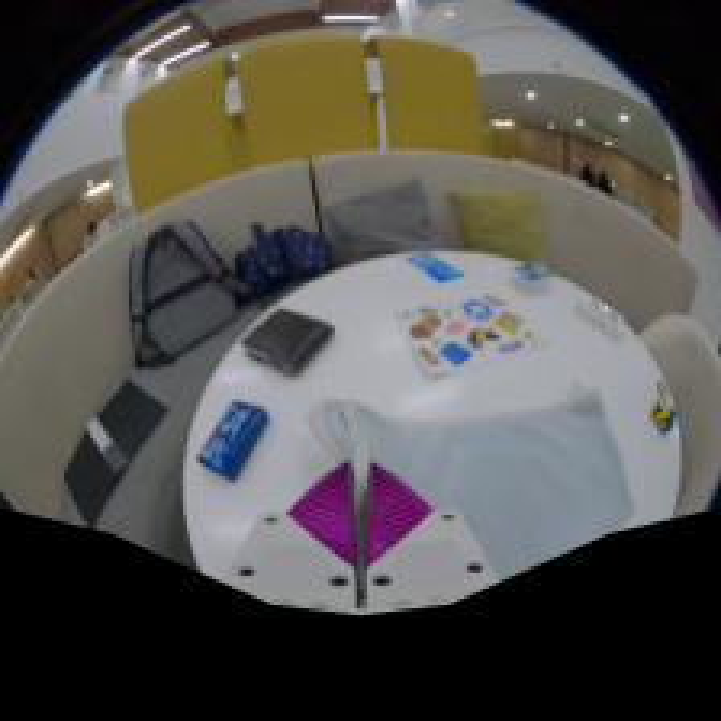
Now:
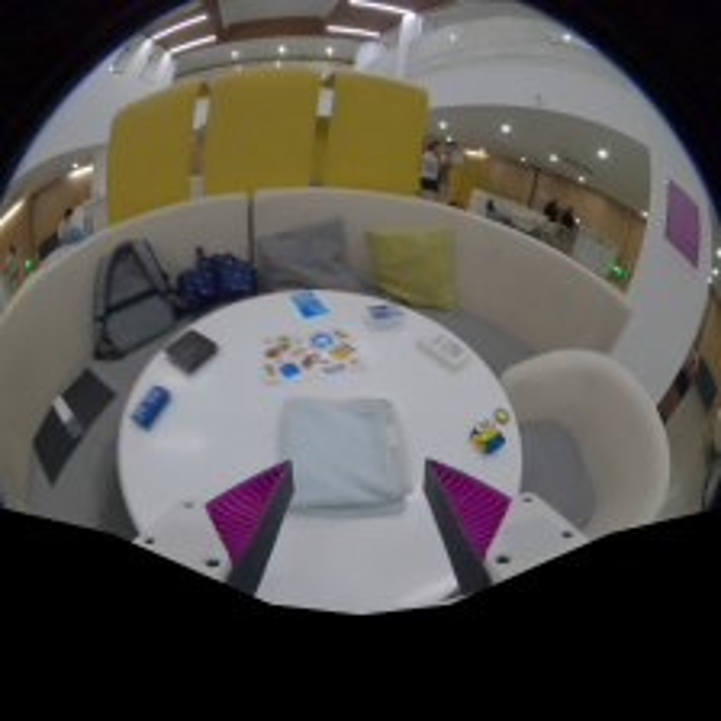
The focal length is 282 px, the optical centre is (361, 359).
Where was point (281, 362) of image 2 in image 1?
[439, 343]
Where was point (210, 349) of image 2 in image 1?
[321, 332]
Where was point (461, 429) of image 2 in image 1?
[644, 408]
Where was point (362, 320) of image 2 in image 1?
[510, 283]
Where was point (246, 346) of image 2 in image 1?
[375, 324]
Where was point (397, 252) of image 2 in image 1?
[488, 214]
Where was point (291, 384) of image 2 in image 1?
[466, 374]
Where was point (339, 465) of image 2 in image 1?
[577, 482]
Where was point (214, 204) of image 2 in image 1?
[267, 174]
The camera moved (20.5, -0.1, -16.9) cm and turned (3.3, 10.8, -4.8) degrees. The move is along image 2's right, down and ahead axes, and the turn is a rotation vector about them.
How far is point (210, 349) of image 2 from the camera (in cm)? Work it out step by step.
Match in image 1: (321, 332)
Lens distortion: too large to triangulate
Estimated depth: about 55.4 cm
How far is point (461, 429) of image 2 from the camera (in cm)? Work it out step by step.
Match in image 1: (644, 408)
Lens distortion: too large to triangulate
Estimated depth: about 49.7 cm
